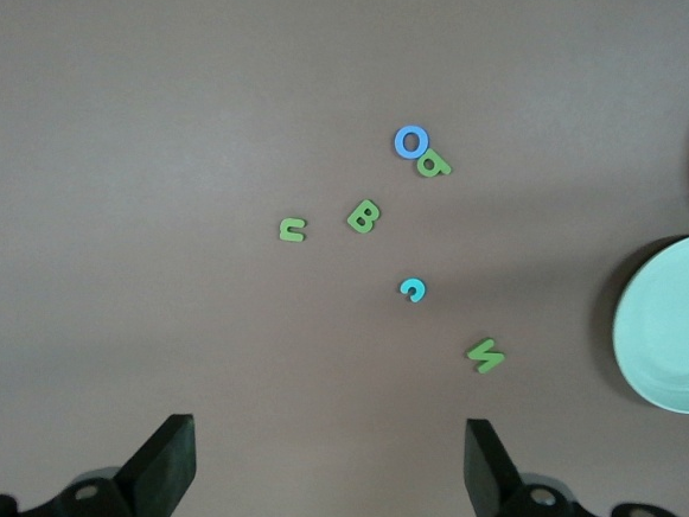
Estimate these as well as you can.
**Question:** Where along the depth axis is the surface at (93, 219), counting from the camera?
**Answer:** 19.0 in

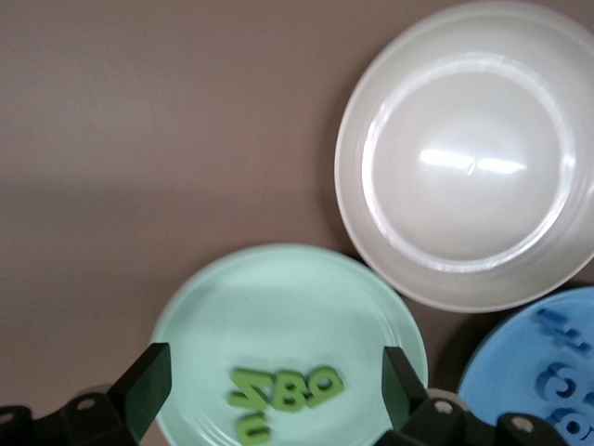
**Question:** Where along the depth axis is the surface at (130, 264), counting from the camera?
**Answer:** 10.6 in

